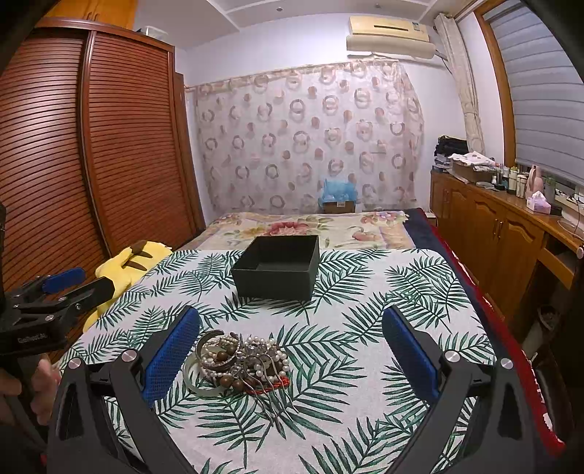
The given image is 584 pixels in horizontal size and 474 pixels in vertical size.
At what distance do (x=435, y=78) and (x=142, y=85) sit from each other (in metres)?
2.508

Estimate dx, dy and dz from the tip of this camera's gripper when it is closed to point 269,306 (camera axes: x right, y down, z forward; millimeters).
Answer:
(-35, 60, 219)

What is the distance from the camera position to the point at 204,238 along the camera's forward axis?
128.3 cm

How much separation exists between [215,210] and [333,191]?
1339 millimetres

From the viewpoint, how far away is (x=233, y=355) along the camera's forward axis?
0.759ft

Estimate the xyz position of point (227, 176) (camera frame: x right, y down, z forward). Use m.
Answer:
(-0.683, -0.749, 2.279)

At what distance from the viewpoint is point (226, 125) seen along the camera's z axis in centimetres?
203.5

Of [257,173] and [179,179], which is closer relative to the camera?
[179,179]

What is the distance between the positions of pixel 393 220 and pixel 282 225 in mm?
732

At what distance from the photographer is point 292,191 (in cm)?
225.7

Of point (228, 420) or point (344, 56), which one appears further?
point (344, 56)

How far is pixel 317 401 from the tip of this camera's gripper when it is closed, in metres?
0.146

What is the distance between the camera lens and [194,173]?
2.241 meters

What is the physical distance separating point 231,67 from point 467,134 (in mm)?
2435

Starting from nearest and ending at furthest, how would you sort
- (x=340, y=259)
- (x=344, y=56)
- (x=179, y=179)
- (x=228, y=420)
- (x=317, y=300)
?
(x=228, y=420) → (x=317, y=300) → (x=340, y=259) → (x=179, y=179) → (x=344, y=56)

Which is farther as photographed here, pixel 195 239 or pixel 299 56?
pixel 299 56

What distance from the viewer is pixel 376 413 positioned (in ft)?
0.550

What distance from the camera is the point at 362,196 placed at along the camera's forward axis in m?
2.140

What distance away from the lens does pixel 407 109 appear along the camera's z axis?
1656mm

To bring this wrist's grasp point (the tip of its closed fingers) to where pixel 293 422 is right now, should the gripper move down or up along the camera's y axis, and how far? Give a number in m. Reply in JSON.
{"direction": "down", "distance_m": 0.140}

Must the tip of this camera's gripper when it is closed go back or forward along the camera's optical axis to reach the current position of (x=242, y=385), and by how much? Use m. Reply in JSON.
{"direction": "forward", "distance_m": 0.083}

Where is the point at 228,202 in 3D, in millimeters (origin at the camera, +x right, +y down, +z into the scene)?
(-700, -483, 2417)

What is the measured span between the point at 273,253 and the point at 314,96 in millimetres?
1999

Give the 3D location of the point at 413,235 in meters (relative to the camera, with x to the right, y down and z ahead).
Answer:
(0.686, -0.058, 1.129)

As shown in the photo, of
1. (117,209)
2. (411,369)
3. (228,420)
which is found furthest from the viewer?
(117,209)

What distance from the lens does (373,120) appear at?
1.798 metres

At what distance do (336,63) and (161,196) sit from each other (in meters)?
1.950
